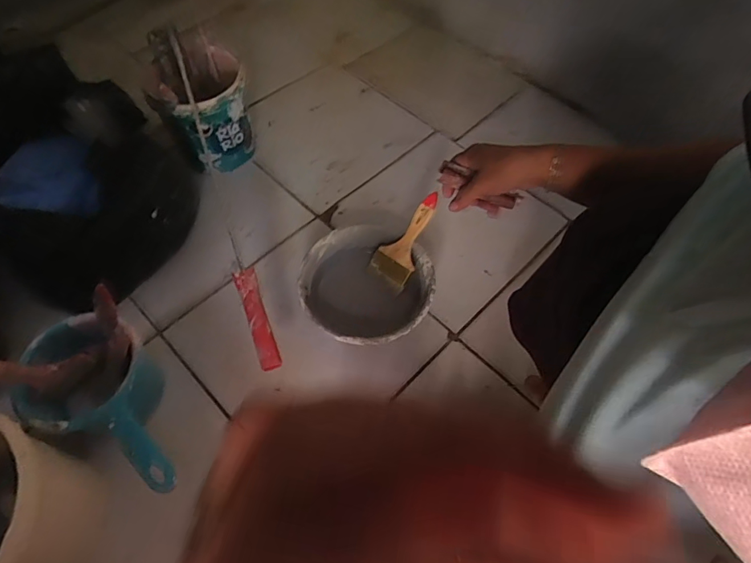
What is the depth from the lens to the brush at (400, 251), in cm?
71.4
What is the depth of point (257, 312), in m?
0.60
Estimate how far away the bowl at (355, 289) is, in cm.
71.4
